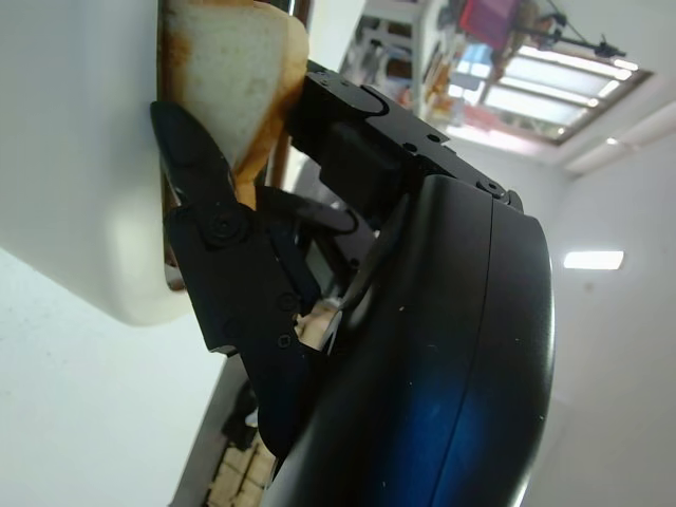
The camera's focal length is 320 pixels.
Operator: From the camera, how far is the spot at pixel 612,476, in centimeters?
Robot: ~209.7 cm
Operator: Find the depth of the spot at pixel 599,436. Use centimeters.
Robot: ~229.4 cm
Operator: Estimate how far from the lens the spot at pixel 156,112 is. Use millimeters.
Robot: ~88 mm
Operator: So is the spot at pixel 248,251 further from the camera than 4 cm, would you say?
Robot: yes
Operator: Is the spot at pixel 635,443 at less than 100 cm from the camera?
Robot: no
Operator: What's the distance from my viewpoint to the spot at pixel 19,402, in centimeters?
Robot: ~26.0 cm
